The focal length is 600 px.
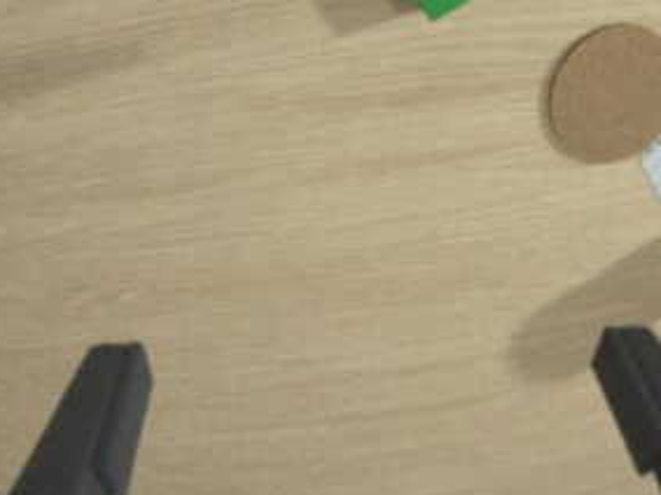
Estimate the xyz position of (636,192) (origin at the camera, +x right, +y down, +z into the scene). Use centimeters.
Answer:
(19.5, -3.1, 34.8)

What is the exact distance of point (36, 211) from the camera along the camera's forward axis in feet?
1.106

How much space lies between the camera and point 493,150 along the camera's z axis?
326 mm

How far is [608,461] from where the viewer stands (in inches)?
21.12

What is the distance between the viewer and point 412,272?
375mm

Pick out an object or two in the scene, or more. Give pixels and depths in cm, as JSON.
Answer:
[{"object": "coaster", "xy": [613, 92], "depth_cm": 30.2}]

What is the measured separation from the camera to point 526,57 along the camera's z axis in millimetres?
294

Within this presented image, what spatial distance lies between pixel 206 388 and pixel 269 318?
0.290ft

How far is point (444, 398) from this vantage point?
1.481 feet

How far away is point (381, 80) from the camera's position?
0.982ft

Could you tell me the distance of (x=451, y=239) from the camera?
1.185 ft

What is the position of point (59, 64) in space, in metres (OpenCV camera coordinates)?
(-0.144, -0.094, 0.284)
